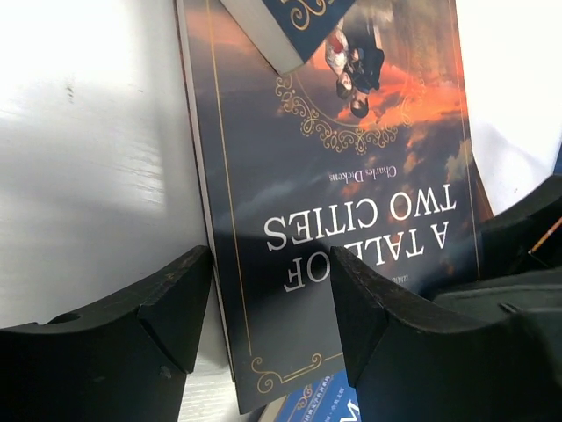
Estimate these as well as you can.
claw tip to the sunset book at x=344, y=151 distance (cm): 5.4
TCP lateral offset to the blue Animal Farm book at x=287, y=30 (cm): right by 0.7
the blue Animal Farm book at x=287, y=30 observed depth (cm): 11.4
